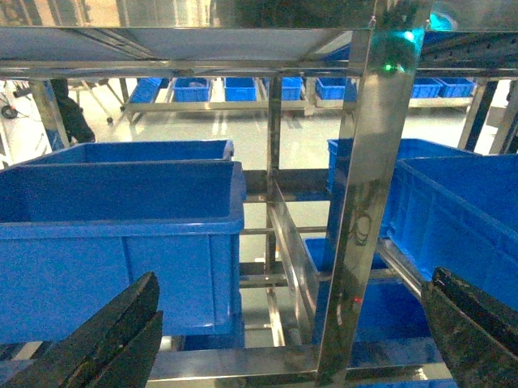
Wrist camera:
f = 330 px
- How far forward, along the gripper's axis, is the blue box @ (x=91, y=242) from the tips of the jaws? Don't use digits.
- Nine inches
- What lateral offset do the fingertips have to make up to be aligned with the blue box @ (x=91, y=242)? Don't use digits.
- Eight inches left
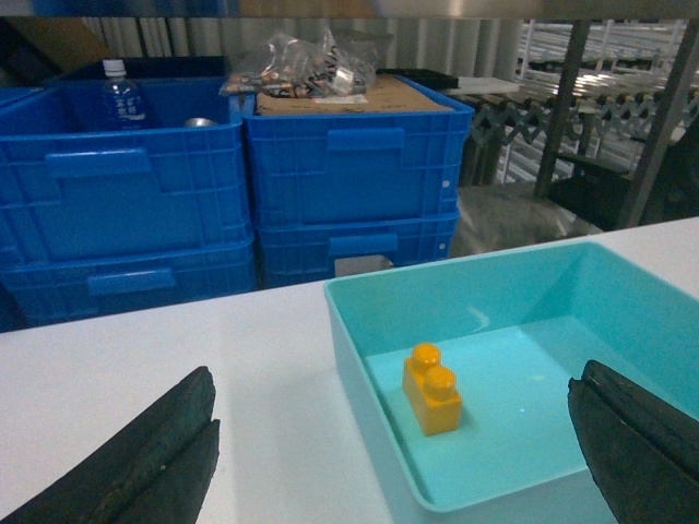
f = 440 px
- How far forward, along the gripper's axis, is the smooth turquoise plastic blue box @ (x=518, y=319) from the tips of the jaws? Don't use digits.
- Thirteen inches
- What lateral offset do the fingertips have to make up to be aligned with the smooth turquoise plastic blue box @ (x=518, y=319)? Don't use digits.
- Seven inches right
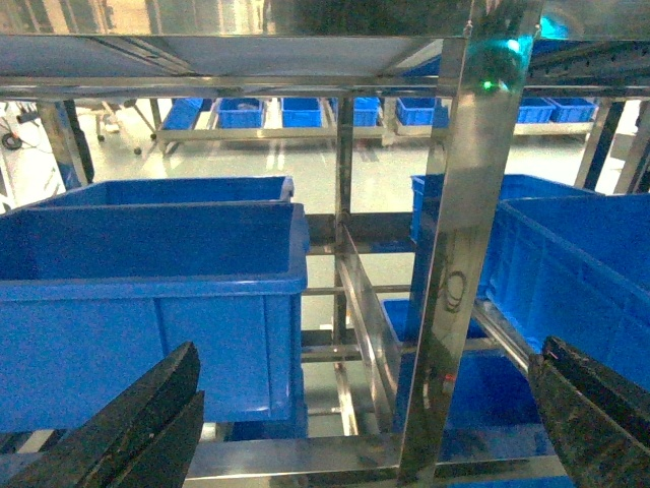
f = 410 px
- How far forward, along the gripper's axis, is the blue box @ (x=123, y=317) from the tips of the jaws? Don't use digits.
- Nine inches
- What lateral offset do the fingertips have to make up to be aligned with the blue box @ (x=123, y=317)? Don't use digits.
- Eight inches left
